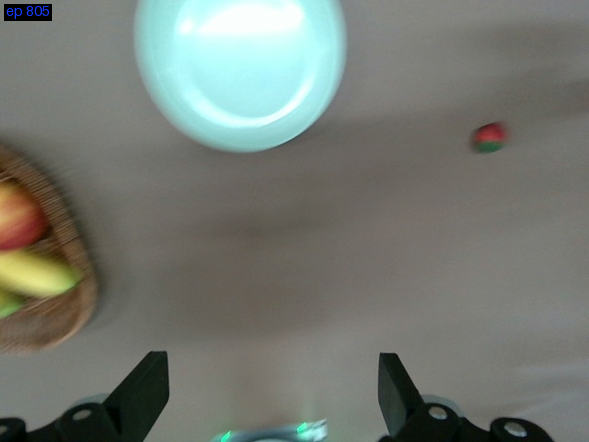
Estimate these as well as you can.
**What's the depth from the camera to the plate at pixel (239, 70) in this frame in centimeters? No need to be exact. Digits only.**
38

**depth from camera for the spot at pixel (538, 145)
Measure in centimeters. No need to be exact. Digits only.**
45

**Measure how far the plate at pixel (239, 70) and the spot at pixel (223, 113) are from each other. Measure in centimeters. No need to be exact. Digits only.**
5

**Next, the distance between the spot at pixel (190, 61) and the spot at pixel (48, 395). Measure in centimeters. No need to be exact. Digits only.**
52

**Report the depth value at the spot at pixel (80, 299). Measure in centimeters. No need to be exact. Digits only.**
45

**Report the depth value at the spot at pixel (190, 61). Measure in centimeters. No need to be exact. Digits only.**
37

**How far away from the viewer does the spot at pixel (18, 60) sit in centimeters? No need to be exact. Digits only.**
36

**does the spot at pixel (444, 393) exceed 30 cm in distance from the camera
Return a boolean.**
True

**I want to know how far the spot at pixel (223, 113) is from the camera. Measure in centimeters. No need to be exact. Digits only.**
39

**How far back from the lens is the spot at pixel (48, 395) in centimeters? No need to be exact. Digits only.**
53

